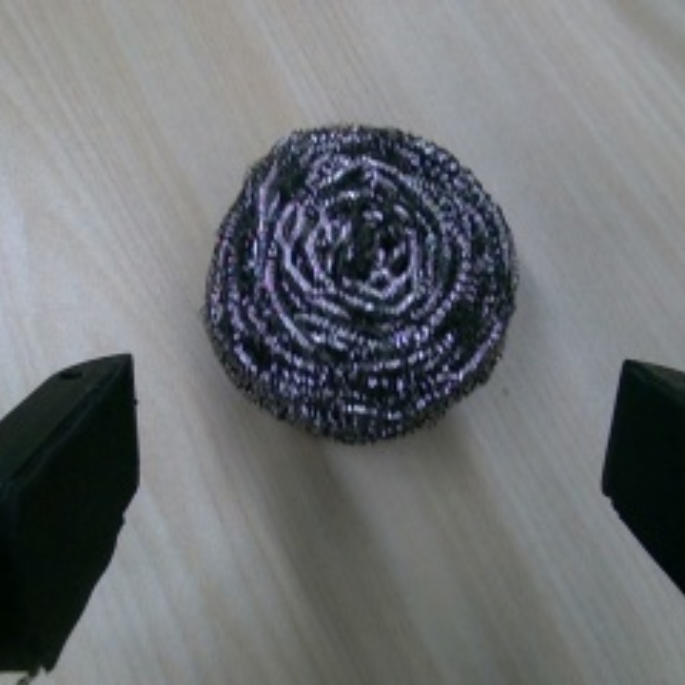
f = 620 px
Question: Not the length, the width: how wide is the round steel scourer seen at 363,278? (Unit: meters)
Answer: 0.054

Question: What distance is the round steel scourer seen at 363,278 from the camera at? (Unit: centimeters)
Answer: 10.7

